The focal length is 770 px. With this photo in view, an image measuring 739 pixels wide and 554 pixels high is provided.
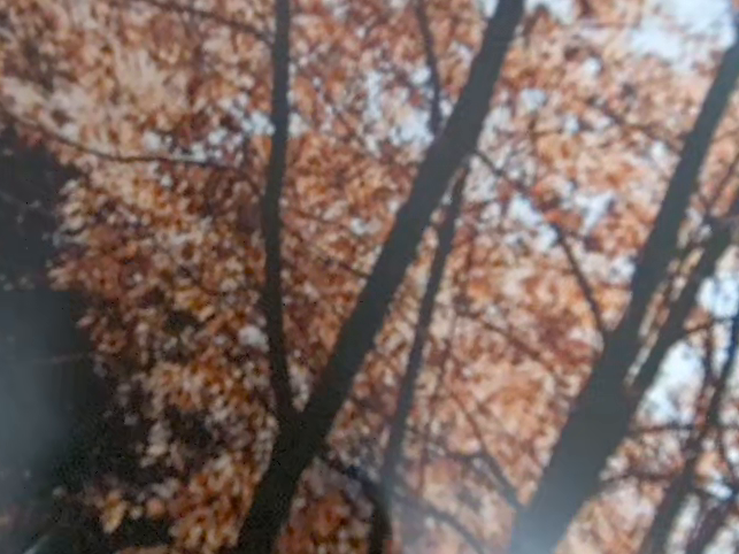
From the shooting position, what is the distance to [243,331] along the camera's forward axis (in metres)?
0.096

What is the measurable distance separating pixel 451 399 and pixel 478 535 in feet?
0.060

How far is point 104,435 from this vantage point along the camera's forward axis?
0.095m

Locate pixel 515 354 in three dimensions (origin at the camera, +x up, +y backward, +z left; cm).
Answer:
(-0.9, -10.5, -1.8)

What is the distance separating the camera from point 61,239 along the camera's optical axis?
8.9cm

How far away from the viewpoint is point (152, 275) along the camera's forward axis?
93mm

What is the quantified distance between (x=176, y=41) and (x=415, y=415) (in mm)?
54

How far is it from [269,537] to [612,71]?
7.1 centimetres

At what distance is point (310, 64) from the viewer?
9.2cm

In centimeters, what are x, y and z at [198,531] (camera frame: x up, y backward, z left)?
(-3.0, -9.9, 2.3)

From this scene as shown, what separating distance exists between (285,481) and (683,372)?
2.16 inches

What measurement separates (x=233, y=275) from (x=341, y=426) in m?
0.023

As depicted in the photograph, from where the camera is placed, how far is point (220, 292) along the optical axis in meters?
0.095

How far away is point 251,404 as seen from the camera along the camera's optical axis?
9.8cm

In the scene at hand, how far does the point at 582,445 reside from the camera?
0.359 ft

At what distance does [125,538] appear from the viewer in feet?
0.320

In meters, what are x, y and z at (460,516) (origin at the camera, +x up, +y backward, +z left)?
(-0.029, -0.107, -0.011)

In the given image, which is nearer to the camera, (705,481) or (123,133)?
(123,133)

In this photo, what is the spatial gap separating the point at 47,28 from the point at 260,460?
0.185 ft
